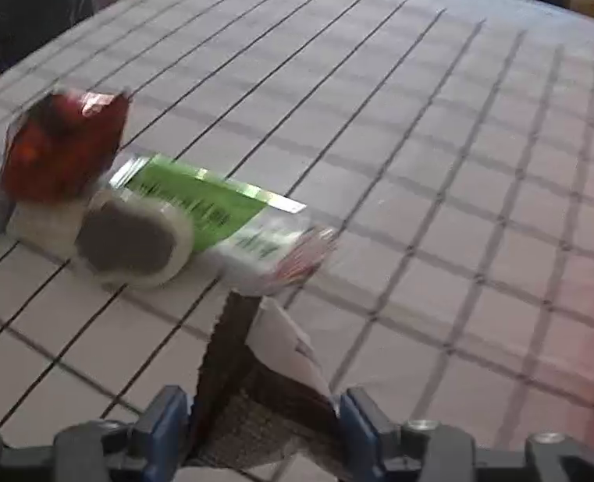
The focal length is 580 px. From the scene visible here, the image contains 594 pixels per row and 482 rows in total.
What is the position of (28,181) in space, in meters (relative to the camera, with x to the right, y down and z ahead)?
(-0.139, -0.032, 0.278)

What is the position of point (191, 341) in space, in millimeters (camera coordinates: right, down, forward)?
(-48, 46, 260)

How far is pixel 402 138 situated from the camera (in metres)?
0.364

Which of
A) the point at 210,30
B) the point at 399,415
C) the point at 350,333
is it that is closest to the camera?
the point at 399,415

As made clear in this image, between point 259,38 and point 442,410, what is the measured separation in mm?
341

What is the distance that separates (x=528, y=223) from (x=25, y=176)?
0.900ft

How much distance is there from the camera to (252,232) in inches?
10.97

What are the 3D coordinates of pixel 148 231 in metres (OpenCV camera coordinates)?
(-0.072, -0.005, 0.277)

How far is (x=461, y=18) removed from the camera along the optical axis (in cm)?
49.5

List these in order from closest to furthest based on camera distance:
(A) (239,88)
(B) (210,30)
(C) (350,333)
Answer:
(C) (350,333) < (A) (239,88) < (B) (210,30)

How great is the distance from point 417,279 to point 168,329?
0.124 metres

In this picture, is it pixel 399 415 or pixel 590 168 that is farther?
pixel 590 168

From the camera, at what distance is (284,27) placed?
1.551 ft

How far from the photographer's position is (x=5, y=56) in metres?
1.015

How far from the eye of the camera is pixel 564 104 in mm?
399

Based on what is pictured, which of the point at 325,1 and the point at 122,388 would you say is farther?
the point at 325,1

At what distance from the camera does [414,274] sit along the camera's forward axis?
28.7 centimetres

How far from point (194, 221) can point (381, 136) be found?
14.4 centimetres

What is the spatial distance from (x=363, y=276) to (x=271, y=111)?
15.2 centimetres

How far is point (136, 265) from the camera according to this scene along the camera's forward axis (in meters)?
0.276

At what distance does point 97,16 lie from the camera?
50.8 cm

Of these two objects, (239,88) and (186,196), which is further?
(239,88)
